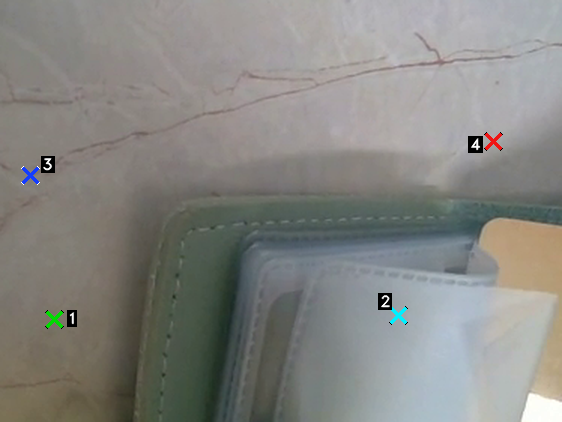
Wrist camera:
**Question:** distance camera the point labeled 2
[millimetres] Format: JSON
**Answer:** {"answer_mm": 97}

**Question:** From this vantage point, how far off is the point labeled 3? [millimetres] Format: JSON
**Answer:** {"answer_mm": 69}

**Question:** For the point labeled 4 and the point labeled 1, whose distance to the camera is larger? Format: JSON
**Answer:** {"answer": "point labeled 4"}

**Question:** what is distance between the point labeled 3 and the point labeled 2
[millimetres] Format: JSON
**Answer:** {"answer_mm": 60}

